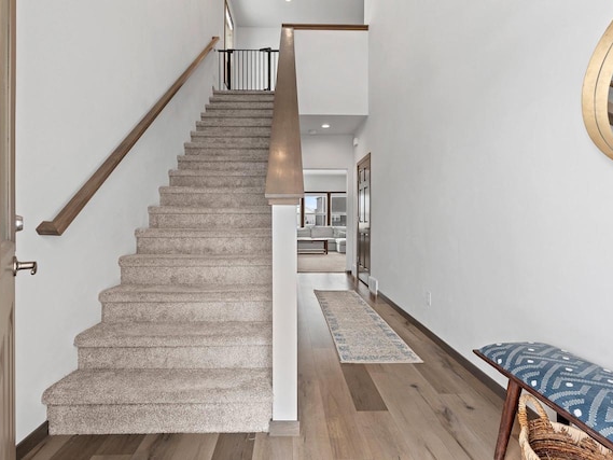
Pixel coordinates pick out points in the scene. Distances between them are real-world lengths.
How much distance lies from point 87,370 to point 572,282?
2.31 meters

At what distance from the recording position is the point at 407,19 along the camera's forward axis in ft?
12.0

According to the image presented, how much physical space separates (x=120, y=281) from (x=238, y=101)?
3537mm

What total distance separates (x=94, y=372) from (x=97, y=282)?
0.50 metres

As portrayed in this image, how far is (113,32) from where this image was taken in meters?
2.21

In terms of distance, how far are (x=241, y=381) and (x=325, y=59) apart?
482 cm

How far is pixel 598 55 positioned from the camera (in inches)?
54.5

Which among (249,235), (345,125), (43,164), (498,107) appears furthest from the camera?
(345,125)

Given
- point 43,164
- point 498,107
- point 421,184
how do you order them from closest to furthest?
point 43,164 < point 498,107 < point 421,184

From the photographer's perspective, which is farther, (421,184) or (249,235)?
(421,184)

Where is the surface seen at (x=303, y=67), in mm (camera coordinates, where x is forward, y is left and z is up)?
(5251, 50, 2370)

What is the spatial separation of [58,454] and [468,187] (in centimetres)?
259

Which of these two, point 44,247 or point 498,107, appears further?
point 498,107

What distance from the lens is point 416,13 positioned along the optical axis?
11.2ft

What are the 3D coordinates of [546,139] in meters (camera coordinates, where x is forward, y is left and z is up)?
(1.71, -1.11, 0.42)

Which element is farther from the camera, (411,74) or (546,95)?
(411,74)

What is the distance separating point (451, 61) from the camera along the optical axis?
266cm

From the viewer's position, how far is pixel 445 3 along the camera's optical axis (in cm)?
279

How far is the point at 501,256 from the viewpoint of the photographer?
6.65ft

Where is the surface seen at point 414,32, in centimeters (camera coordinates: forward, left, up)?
(347, -102, 188)

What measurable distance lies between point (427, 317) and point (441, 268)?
1.78ft

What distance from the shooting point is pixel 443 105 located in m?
2.77

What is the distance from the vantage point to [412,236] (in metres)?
3.46
